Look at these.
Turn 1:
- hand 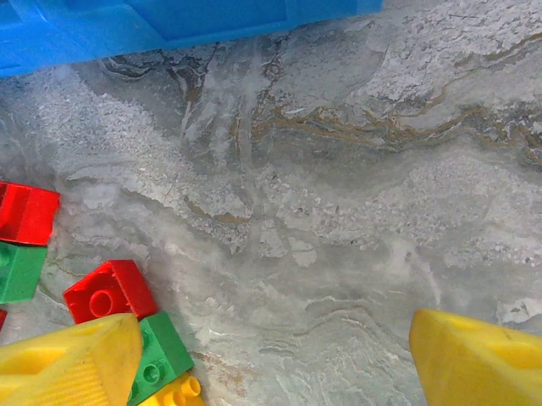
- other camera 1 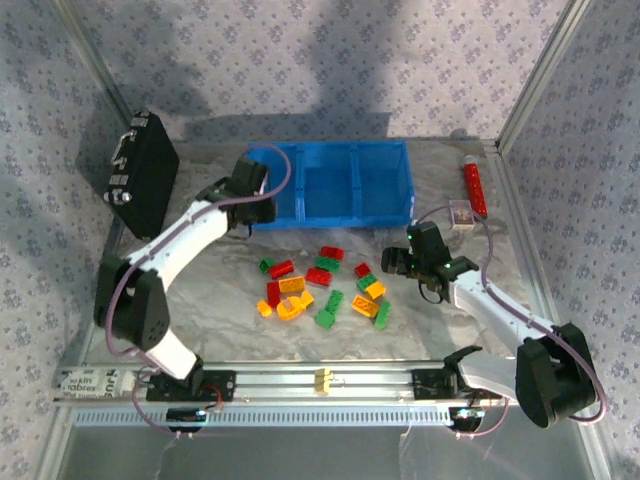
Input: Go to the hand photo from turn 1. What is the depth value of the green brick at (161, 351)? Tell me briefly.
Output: It's roughly 15.4 cm from the lens.
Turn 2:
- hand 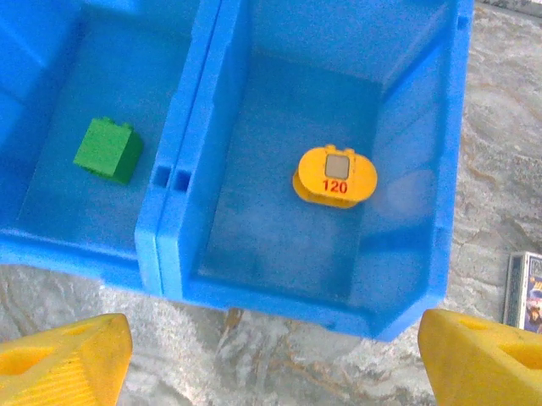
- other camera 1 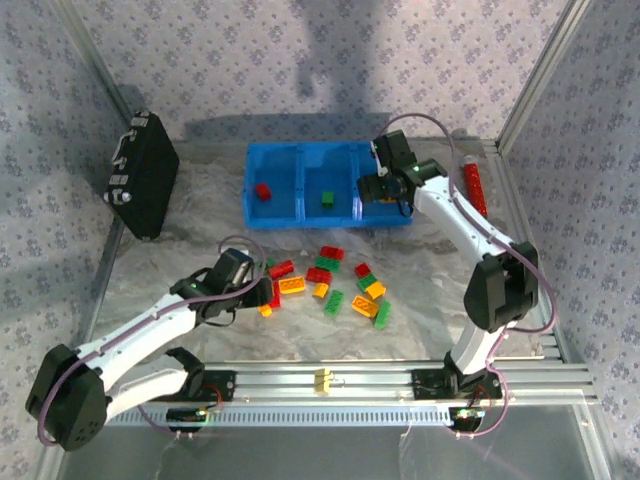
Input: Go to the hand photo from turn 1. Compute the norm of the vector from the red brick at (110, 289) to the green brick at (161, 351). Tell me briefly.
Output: That's roughly 3.9 cm.
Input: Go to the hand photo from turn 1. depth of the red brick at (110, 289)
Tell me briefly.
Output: 16.2 cm.
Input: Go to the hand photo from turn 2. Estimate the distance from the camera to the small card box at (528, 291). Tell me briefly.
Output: Around 27.3 cm.
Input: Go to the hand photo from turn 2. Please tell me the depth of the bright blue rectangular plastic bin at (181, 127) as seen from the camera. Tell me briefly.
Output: About 17.5 cm.
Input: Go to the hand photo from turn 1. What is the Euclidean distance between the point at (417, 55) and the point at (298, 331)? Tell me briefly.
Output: Estimated: 15.4 cm.
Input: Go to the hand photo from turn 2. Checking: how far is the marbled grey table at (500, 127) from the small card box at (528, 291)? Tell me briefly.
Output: Roughly 15.5 cm in a straight line.
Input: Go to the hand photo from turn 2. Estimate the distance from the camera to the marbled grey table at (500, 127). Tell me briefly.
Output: Estimated at 32.0 cm.
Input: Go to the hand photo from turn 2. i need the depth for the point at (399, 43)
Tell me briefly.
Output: 25.5 cm from the camera.
